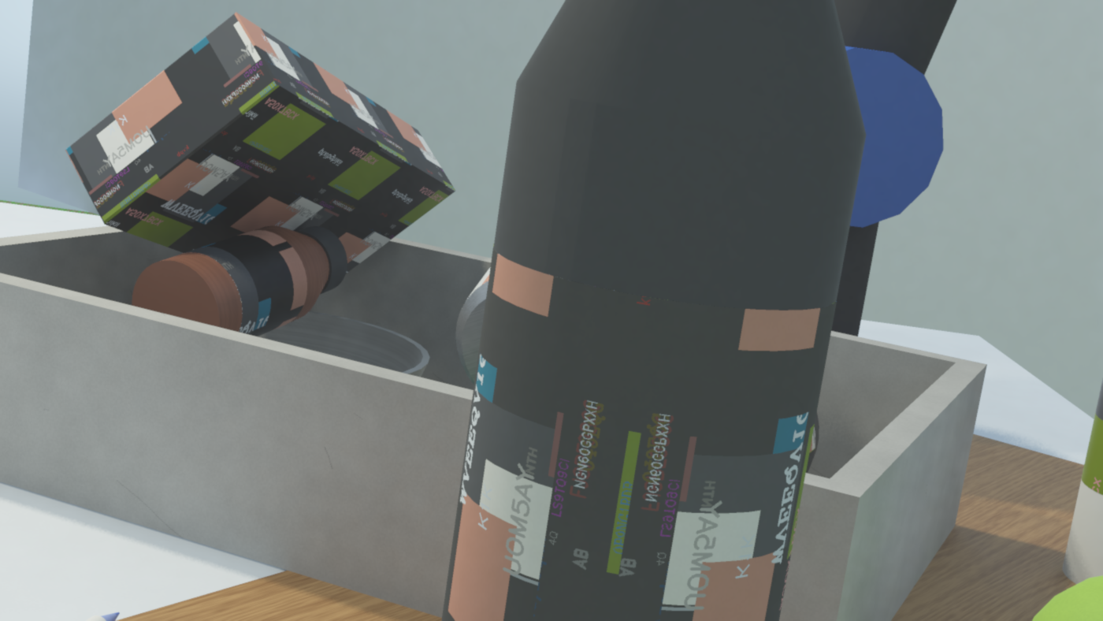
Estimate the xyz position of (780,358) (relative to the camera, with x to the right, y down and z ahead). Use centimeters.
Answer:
(4.7, 1.0, 32.9)

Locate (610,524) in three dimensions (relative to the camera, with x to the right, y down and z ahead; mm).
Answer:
(12, 43, 327)

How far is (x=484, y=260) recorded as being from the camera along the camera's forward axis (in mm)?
790

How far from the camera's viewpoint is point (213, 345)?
0.557m

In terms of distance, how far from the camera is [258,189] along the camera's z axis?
0.677m

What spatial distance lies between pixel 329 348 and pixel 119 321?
20.0cm

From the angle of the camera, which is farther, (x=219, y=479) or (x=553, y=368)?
(x=219, y=479)

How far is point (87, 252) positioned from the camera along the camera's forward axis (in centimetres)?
70.7

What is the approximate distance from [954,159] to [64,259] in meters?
2.623

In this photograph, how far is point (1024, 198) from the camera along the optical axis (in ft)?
9.906

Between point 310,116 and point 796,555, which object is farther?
point 310,116

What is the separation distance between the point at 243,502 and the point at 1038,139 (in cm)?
266.5

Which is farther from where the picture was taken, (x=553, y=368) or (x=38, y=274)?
(x=38, y=274)

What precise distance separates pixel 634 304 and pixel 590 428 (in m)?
0.027

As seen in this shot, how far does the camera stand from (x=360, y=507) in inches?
21.32

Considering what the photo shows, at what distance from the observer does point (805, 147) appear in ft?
1.045

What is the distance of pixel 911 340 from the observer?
3.851 ft

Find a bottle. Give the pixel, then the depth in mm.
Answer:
[246,279], 646 mm
